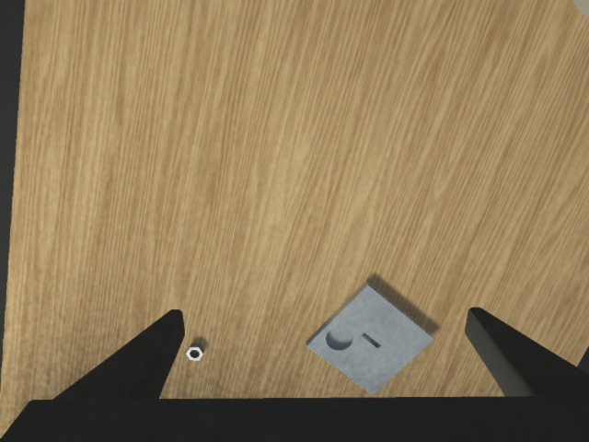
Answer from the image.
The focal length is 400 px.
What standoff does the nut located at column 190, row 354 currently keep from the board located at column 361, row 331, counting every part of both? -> 11.2 centimetres
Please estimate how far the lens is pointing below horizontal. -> 73 deg
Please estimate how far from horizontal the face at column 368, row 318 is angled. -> 0 deg
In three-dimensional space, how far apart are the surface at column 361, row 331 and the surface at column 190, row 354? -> 18.5 centimetres
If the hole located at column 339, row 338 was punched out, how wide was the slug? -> 2.9 centimetres
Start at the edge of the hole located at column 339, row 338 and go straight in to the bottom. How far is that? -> 0.7 centimetres
